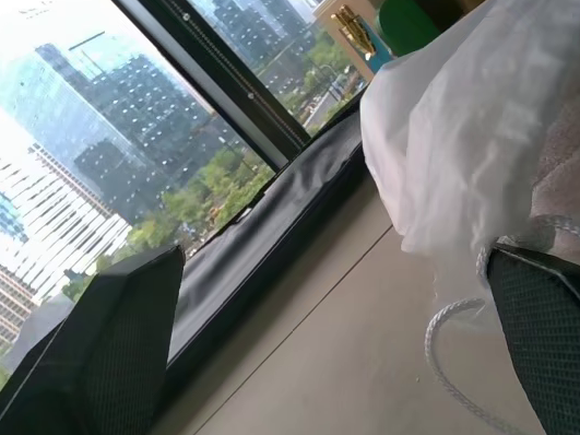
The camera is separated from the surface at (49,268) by 1.308 m.
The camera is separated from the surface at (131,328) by 0.073 m.
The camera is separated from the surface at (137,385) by 0.074 m.
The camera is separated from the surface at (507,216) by 0.093 m.
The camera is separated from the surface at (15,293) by 1.251 m.
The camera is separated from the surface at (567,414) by 0.069 m.
